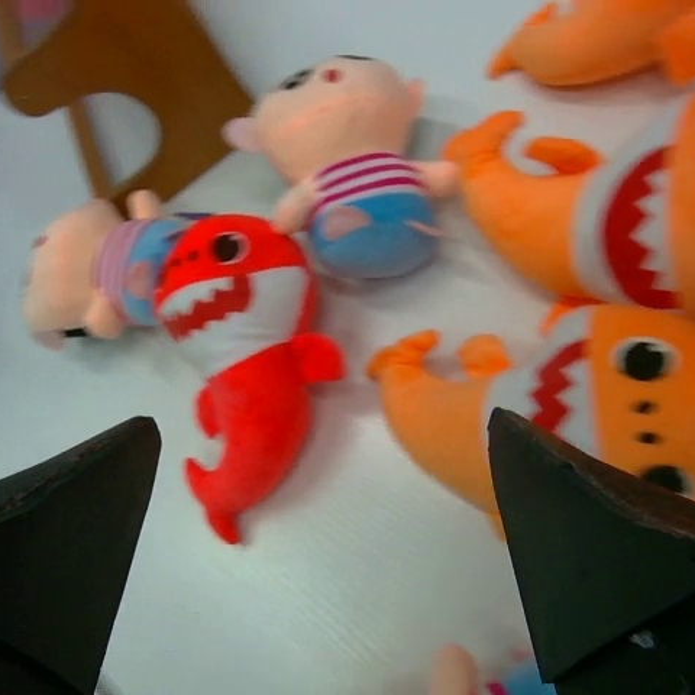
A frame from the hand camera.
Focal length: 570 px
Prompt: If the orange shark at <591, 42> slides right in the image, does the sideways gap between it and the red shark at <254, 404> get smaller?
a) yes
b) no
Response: b)

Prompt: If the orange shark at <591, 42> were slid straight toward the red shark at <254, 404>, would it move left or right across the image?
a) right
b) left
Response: b)

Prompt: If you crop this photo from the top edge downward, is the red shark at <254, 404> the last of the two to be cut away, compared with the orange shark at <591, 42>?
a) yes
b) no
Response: a)

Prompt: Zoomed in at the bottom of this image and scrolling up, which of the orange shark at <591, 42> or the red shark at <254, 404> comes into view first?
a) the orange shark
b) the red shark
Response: b)

